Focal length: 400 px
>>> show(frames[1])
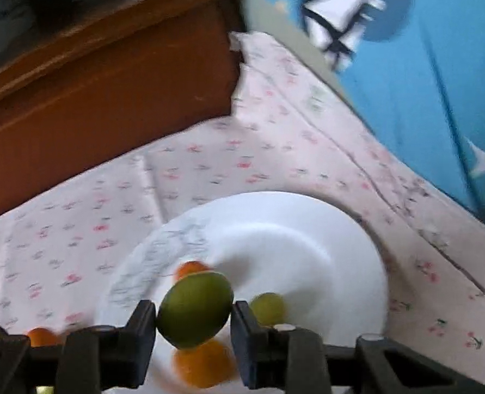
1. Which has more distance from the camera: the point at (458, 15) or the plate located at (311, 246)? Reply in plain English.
As for the plate located at (311, 246) and the point at (458, 15), the farther away is the plate located at (311, 246).
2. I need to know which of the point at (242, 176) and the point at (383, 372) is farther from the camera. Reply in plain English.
Ranking the point at (242, 176) and the point at (383, 372) by depth, the farther comes out as the point at (242, 176).
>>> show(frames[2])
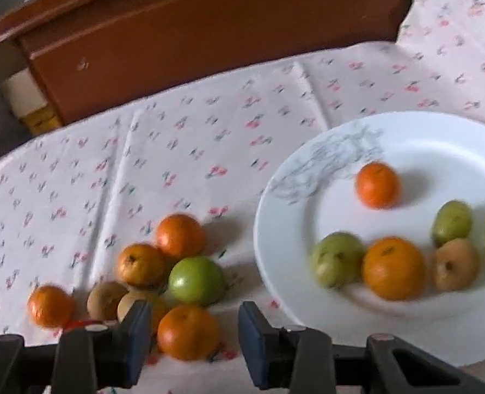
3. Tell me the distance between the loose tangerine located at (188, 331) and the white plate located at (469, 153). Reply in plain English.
Taking depth into account, the loose tangerine located at (188, 331) and the white plate located at (469, 153) are 22.8 centimeters apart.
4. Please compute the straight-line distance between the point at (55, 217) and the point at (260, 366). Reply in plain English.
The vector from the point at (55, 217) to the point at (260, 366) has a length of 31.2 centimeters.
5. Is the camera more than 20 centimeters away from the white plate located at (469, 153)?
Yes
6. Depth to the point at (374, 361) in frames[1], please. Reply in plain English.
The point at (374, 361) in frames[1] lies at roughly 7.8 centimeters from the camera.
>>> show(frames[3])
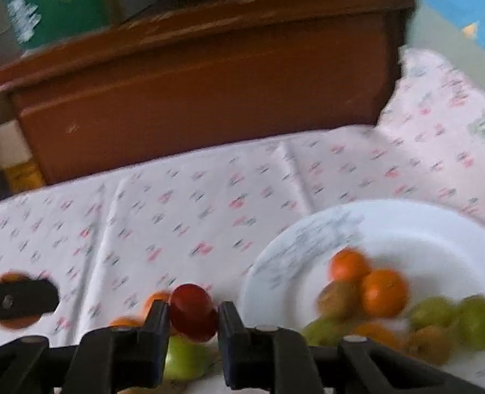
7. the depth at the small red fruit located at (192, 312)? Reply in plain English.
The camera sees the small red fruit located at (192, 312) at a depth of 13.6 centimeters.
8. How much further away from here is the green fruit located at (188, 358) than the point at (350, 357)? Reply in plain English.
From the camera, the green fruit located at (188, 358) is more distant than the point at (350, 357) by 14.8 centimeters.
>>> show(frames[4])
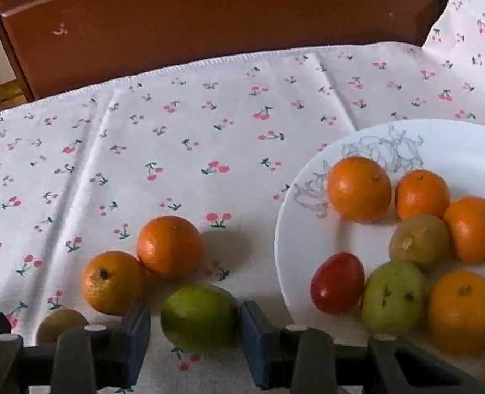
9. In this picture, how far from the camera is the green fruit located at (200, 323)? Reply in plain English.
The distance between the camera and the green fruit located at (200, 323) comes out to 14.2 centimeters.
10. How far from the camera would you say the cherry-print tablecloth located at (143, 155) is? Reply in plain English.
The cherry-print tablecloth located at (143, 155) is at a depth of 28.4 centimeters.
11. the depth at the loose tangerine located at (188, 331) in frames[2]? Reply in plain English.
The distance between the lens and the loose tangerine located at (188, 331) in frames[2] is 20.5 centimeters.
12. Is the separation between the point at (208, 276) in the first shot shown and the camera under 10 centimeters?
No
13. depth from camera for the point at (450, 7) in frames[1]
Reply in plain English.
The point at (450, 7) in frames[1] sits 14.1 centimeters from the camera.
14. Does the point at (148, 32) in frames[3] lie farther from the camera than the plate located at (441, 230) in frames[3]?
Yes
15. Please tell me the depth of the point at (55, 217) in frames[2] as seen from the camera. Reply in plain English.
The distance between the lens and the point at (55, 217) in frames[2] is 35.0 centimeters.
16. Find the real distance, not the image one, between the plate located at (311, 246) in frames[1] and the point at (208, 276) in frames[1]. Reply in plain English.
Measured in 3D, the distance from the plate located at (311, 246) in frames[1] to the point at (208, 276) in frames[1] is 16.1 centimeters.
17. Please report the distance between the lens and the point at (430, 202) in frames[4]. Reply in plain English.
The point at (430, 202) in frames[4] sits 18.2 centimeters from the camera.
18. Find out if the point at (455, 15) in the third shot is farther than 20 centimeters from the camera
Yes
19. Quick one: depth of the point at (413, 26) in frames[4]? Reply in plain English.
The depth of the point at (413, 26) in frames[4] is 35.7 centimeters.
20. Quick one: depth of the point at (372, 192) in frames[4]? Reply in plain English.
From the lens, the point at (372, 192) in frames[4] is about 19.0 centimeters away.
